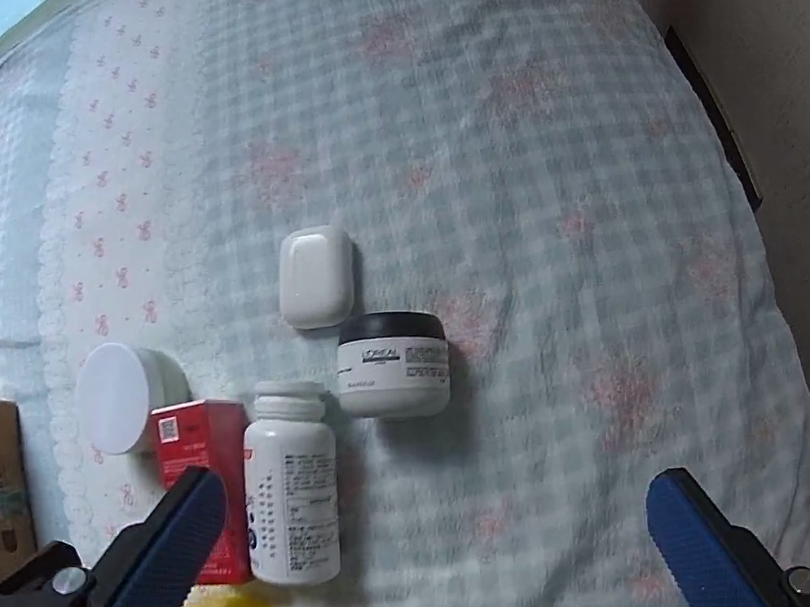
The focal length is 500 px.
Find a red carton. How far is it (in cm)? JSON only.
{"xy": [194, 433], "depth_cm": 23.9}
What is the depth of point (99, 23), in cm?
35.8
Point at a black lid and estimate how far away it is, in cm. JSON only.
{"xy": [389, 323], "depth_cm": 22.5}
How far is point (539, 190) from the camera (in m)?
0.271
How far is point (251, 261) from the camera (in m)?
0.288
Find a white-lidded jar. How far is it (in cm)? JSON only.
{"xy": [293, 536], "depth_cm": 22.0}
